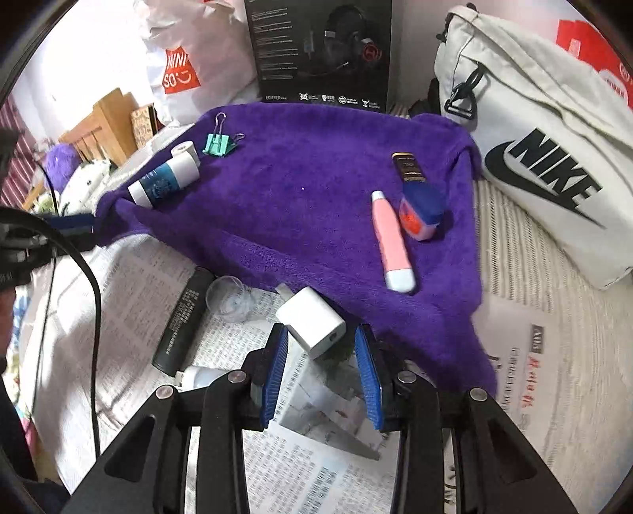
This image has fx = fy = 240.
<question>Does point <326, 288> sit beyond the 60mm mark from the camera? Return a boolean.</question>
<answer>True</answer>
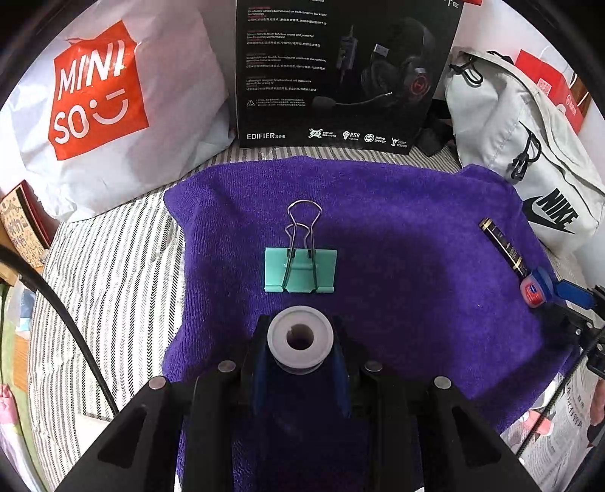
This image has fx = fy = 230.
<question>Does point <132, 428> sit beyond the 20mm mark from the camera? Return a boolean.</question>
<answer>True</answer>
